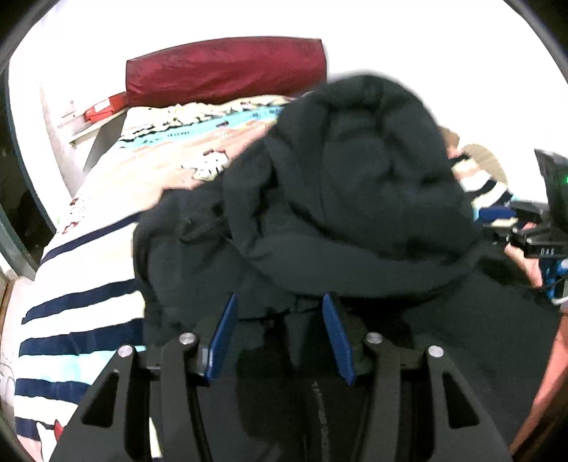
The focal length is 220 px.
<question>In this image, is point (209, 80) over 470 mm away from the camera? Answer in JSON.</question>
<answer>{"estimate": true}</answer>
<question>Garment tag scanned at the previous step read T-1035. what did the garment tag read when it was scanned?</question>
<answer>T-1035</answer>
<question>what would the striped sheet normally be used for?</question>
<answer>Covering a mattress</answer>
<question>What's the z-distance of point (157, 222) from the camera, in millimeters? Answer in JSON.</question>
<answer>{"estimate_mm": 205}</answer>
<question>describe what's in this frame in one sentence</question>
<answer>A rumpled black garment is spread over a bed with striped bedding, with blue-tipped gripper fingers in front and another gripper at the right edge.</answer>
